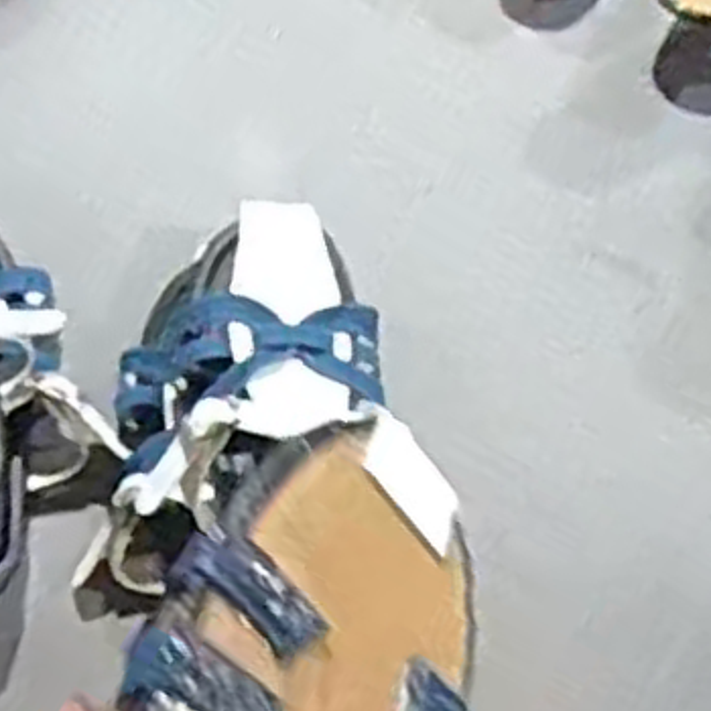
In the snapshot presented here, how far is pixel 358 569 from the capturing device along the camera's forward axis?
12.79 inches

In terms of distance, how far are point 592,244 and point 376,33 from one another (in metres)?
0.189

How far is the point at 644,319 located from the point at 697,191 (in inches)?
3.87

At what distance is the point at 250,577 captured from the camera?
300 millimetres

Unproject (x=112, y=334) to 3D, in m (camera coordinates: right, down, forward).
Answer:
(-0.129, -0.011, 0.701)

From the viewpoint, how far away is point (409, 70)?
2.611 feet

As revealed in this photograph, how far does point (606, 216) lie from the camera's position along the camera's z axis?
76.7cm

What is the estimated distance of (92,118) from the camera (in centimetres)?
74.7

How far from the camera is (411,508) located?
351 millimetres

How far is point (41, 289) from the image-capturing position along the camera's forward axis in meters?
0.702

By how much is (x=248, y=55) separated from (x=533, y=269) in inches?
8.29

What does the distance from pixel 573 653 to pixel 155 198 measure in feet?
1.115

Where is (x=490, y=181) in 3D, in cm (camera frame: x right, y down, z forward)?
(8.2, -10.5, 77.3)

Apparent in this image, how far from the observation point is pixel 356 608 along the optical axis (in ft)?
1.047

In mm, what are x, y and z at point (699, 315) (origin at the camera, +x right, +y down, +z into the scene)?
(202, -23, 735)

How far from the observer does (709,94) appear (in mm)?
796
